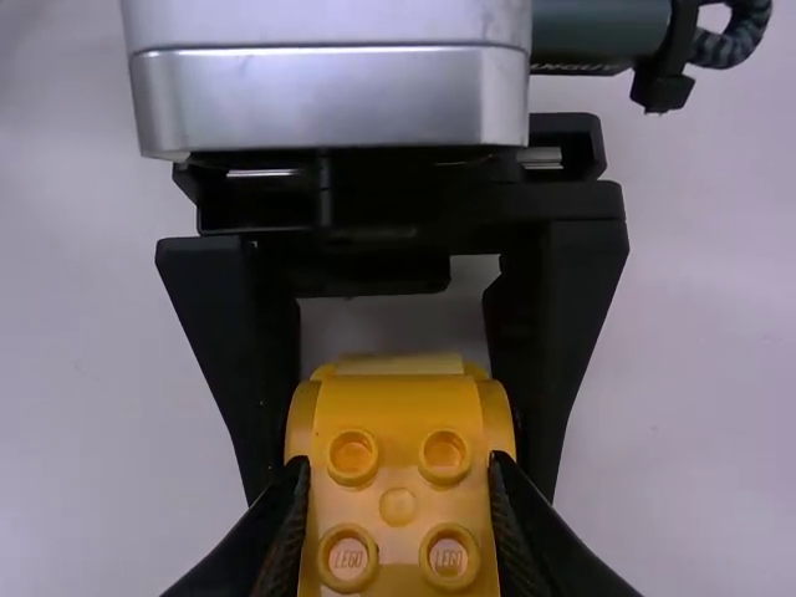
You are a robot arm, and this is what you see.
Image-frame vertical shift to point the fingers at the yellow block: up
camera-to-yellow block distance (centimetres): 9
